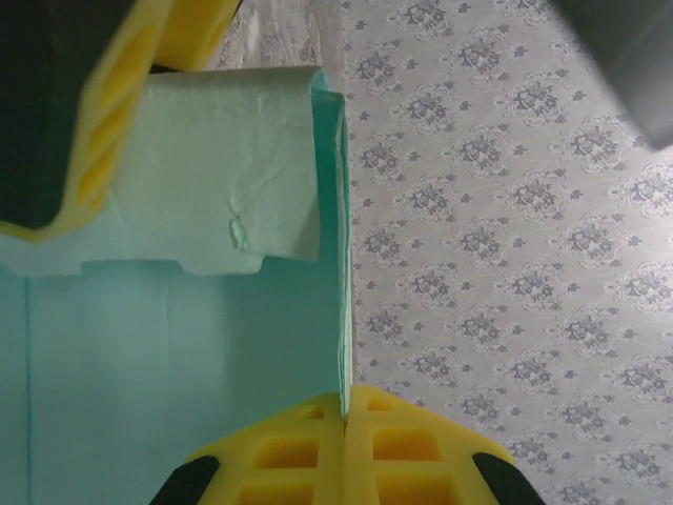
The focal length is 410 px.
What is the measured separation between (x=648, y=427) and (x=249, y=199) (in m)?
0.647

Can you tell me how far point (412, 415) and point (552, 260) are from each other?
0.511m

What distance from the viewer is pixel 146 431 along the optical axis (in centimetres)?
12.5

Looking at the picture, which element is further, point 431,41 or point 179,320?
point 431,41

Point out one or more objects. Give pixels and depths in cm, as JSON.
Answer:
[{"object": "paper box", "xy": [190, 348], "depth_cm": 11.9}]

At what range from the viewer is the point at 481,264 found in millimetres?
540

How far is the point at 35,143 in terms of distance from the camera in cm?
4.1

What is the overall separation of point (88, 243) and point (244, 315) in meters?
0.046

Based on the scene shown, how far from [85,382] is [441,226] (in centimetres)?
47.9

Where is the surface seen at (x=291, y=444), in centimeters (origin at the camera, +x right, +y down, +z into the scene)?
(-0.8, 3.3, 7.1)

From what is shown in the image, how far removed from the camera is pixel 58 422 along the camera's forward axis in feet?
0.411

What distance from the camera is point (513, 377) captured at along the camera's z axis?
551 millimetres

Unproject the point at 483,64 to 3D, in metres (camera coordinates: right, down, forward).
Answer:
(0.179, -0.233, 0.504)

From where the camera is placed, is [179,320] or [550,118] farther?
[550,118]

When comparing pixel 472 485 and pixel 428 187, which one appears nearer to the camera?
pixel 472 485

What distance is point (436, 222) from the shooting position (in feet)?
1.790

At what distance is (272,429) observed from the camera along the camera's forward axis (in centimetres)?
7.2

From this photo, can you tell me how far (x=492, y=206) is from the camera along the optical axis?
1.724ft
